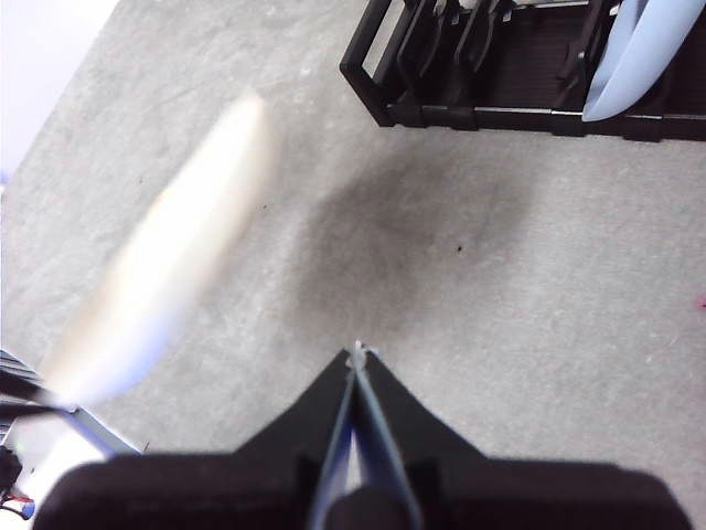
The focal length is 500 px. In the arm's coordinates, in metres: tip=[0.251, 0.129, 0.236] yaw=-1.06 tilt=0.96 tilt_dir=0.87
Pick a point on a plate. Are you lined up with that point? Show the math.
Plate: at (167, 277)
Spot straight below the gripper: (518, 464)
Gap right in the picture ≈ -0.160 m
Gap up in the picture ≈ 0.089 m
Picture right, in the arm's axes = (cos(yaw), sin(yaw)) = (cos(-1.06), sin(-1.06)) = (0.489, -0.872)
Picture up, in the arm's axes = (-sin(yaw), cos(yaw)) = (0.872, 0.489)
Move = gap right × picture right + gap up × picture up = -0.160 × (0.489, -0.872) + 0.089 × (0.872, 0.489) = (-0.001, 0.183) m
Target = tip + move = (0.251, 0.129) + (-0.001, 0.183) = (0.250, 0.312) m
Distance to move = √((-0.001)² + 0.183²) = 0.183 m
Lined up (within 0.02 m)? 0.183 ≥ 0.02, so no
